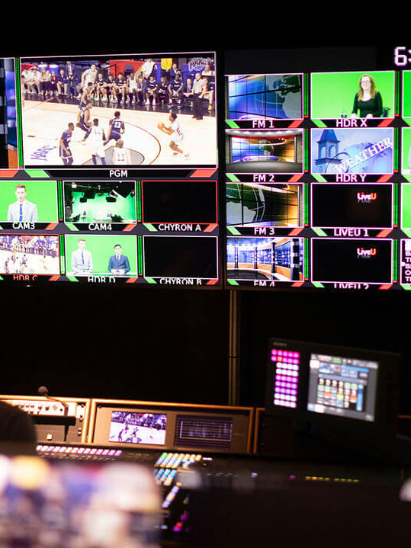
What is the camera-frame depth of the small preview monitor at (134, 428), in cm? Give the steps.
Edge pixels: (109, 426), (166, 430)
Actual span across the line of sight ≈ 21.8 cm
Span in the image = sqrt((166 - 109)^2 + (430 - 426)^2) = 57 px
Focal length ≈ 810 px
Distance from the camera = focal length * actual span / span in the image = 810 * 21.8 / 57 = 309.8 cm
